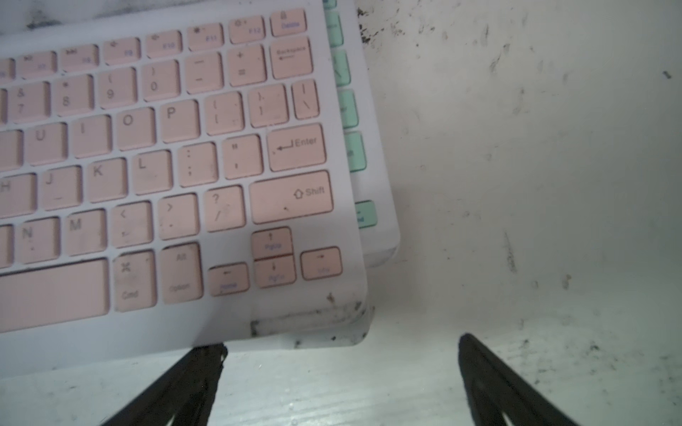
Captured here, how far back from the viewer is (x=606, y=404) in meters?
0.124

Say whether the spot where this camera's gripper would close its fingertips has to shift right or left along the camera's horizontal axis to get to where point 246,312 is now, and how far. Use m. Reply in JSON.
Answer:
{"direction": "left", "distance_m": 0.032}

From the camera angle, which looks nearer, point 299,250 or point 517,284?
point 299,250

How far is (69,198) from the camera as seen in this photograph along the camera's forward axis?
0.088 metres

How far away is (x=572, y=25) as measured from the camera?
6.15 inches

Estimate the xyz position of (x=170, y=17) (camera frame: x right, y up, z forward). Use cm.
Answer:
(-7.0, 7.5, 9.9)

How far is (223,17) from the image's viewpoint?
0.100 meters

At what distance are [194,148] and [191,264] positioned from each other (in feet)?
0.132

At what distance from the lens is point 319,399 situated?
125 millimetres

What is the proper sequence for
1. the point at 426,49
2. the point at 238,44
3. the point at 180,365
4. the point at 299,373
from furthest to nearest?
the point at 426,49 → the point at 299,373 → the point at 238,44 → the point at 180,365

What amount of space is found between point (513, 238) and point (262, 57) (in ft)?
0.509

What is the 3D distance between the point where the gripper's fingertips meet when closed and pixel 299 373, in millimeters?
49

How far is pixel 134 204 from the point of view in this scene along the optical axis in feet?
0.287

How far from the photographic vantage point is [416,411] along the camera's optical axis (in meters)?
0.124

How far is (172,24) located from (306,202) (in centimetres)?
9.1

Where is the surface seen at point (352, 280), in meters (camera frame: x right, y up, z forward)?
(0.005, -0.023, 0.083)

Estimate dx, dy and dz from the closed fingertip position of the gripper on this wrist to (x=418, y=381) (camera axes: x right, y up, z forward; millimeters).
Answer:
(41, -34, 31)

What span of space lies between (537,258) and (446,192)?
0.199 ft

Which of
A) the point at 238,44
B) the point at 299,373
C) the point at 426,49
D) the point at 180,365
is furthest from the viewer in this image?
the point at 426,49

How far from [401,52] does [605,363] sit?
200 mm

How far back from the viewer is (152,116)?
9.3 centimetres

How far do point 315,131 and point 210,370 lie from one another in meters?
0.091

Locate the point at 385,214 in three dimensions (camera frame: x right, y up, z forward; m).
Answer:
(0.018, -0.002, 0.094)

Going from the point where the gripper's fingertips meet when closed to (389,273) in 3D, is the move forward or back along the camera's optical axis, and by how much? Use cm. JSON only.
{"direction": "forward", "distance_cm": 4.0}

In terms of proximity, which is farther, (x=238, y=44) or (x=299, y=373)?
(x=299, y=373)

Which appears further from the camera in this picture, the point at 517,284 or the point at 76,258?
the point at 517,284

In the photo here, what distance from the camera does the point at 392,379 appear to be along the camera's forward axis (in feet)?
0.415
